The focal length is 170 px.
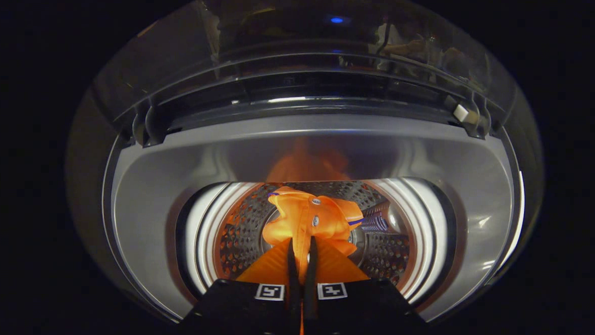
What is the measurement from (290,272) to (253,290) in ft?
0.104

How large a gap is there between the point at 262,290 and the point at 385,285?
0.198 ft

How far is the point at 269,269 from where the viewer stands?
3.32 inches

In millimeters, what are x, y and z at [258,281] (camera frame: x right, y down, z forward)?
(-23, 72, 69)

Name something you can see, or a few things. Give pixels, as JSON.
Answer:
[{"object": "cloth", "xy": [309, 219]}, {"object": "lid", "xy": [299, 52]}, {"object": "drum", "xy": [385, 249]}]

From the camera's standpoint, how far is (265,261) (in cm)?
9.4

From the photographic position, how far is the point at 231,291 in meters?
0.051

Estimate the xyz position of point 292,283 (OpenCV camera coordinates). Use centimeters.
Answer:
(-0.3, 7.1, 6.8)

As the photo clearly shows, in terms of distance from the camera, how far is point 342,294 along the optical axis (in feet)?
0.165

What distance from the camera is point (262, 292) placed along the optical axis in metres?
0.055

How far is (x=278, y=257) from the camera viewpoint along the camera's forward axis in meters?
0.101

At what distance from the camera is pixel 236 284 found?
0.193 feet

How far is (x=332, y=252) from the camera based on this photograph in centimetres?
10.5
